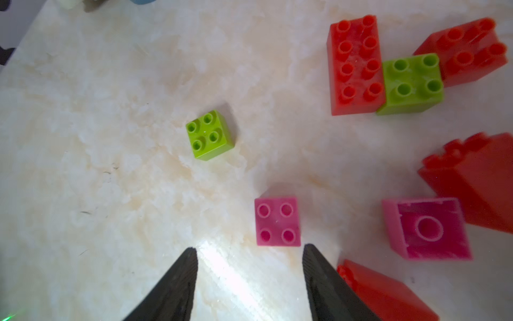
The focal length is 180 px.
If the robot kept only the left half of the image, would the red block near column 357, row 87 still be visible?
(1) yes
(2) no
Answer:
(2) no
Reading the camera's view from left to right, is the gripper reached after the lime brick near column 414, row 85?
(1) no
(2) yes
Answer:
(1) no
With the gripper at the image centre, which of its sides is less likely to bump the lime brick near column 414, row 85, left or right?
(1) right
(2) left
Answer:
(2) left
